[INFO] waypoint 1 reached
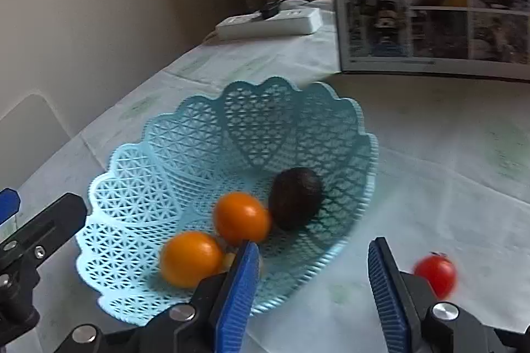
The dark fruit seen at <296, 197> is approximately 1.4 inches in width.
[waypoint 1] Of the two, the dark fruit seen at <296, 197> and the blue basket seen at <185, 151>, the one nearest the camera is the dark fruit.
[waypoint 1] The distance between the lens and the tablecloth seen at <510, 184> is 8.5 inches.
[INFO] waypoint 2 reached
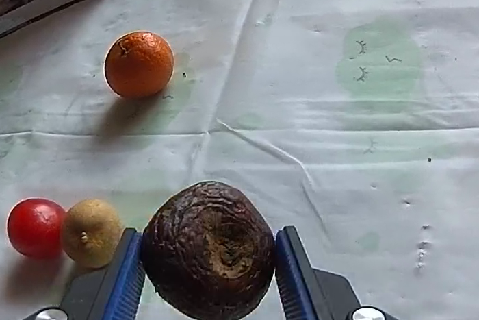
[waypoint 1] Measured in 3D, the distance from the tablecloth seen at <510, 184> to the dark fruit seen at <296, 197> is 6.0 inches.
